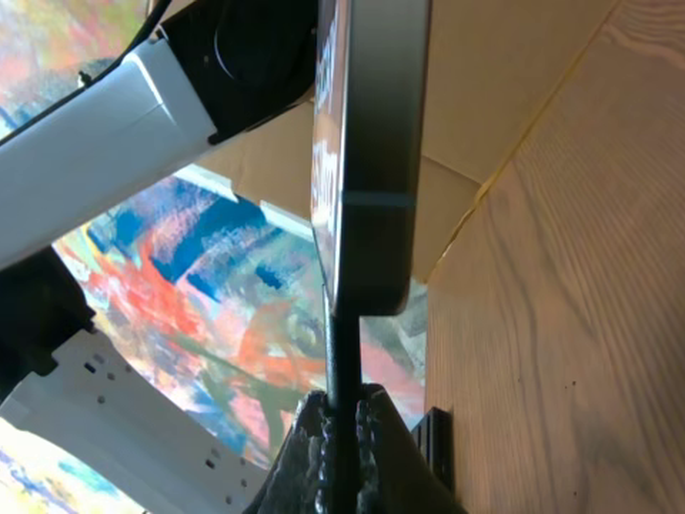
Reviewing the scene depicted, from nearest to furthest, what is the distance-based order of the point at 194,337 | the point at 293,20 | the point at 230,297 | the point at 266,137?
1. the point at 293,20
2. the point at 266,137
3. the point at 230,297
4. the point at 194,337

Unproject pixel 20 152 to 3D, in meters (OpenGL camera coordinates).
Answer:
(-0.160, 0.052, -0.224)

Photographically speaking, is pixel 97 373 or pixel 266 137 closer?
pixel 97 373

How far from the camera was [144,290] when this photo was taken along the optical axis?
1.06m

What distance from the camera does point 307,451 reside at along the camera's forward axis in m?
0.07

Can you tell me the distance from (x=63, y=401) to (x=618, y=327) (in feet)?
1.23

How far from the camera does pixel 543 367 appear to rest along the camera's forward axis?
1.290 feet

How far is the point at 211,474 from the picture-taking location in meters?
0.32

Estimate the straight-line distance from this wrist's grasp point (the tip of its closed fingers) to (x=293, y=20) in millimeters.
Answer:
164

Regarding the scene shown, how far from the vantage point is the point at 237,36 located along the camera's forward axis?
0.631ft

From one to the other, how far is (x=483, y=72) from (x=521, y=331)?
1.318 feet

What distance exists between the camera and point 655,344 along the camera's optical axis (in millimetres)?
291

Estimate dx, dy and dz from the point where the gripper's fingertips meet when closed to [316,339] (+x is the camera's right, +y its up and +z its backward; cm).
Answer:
(-5.6, -14.4, -91.3)

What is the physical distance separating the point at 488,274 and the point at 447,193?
0.22 m

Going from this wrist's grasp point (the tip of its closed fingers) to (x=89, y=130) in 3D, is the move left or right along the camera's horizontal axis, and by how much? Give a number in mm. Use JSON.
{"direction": "left", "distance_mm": 118}

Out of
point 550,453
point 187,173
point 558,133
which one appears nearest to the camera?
point 550,453

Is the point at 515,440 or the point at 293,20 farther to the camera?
the point at 515,440

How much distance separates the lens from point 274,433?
1.20 metres

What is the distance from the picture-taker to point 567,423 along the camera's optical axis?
33.5cm

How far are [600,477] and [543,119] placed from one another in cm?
51.4

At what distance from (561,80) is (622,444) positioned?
1.744 ft

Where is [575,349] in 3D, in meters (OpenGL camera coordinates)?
(0.182, -0.072, -0.364)

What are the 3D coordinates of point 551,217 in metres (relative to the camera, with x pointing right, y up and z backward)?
(0.224, 0.042, -0.501)

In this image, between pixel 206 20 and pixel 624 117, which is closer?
pixel 206 20

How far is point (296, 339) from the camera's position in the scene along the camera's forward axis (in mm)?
1021

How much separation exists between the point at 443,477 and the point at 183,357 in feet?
2.77

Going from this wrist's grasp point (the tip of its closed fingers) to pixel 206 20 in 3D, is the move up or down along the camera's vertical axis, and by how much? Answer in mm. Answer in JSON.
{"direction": "up", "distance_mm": 134}
